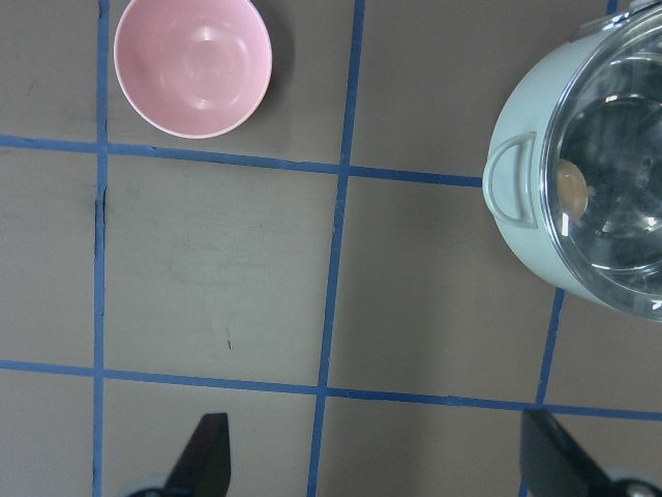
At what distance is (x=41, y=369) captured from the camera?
20.10 inches

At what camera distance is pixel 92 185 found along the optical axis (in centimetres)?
47.7

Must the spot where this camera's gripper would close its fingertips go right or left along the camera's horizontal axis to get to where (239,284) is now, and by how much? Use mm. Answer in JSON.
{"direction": "left", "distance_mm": 112}

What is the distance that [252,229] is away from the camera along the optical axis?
19.20 inches

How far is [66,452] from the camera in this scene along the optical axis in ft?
1.732

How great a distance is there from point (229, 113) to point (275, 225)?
0.117 metres

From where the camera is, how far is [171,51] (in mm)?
446

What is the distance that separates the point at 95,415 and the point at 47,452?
0.073 meters

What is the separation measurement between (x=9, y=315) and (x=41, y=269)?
2.46 inches

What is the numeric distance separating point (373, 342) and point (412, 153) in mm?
200

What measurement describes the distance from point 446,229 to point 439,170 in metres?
0.060

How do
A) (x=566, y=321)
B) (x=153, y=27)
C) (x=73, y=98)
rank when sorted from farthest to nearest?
(x=566, y=321) → (x=73, y=98) → (x=153, y=27)

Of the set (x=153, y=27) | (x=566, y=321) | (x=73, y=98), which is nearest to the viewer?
(x=153, y=27)

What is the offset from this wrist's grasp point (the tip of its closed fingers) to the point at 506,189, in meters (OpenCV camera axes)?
(0.132, -0.107, 0.241)

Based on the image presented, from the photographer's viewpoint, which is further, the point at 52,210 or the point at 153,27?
the point at 52,210

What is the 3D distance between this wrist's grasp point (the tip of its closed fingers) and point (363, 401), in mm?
378

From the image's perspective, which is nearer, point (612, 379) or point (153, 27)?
point (153, 27)

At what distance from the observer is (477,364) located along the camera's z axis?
51.6 cm

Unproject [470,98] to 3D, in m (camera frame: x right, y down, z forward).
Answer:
(0.132, -0.146, 0.469)

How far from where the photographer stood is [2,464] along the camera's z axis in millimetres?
529

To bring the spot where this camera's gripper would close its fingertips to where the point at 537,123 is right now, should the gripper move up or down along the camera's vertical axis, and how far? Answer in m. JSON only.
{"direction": "up", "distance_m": 0.154}

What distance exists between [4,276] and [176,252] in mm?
180

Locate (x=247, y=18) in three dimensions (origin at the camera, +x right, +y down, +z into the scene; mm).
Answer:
(-77, -201, 420)

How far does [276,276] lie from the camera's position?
0.497 m

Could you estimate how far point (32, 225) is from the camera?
1.585 feet

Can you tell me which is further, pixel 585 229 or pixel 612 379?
pixel 612 379

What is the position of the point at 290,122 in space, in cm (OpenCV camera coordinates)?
(-4.5, -12.3, 47.0)
